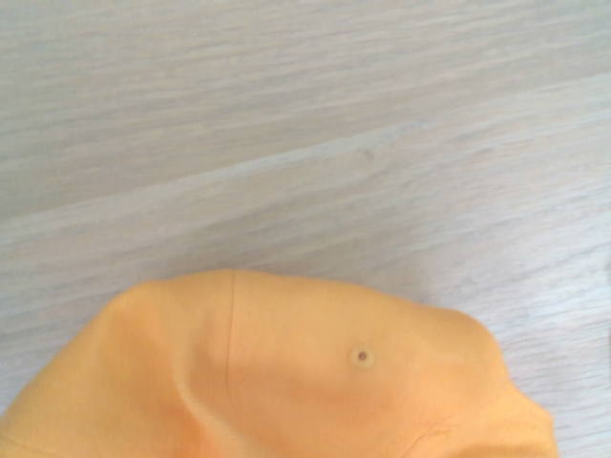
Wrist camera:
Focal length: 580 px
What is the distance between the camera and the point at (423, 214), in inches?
Roughly 9.1 inches
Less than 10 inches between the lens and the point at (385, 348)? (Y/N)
Y
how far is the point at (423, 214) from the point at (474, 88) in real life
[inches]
Roughly 2.1 inches
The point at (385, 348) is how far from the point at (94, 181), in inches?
Roughly 5.0 inches
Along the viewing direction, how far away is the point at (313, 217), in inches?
Roughly 9.0 inches
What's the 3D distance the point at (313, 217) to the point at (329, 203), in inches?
Roughly 0.3 inches
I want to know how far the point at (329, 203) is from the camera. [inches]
Roughly 9.0 inches
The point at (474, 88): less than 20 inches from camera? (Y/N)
Y
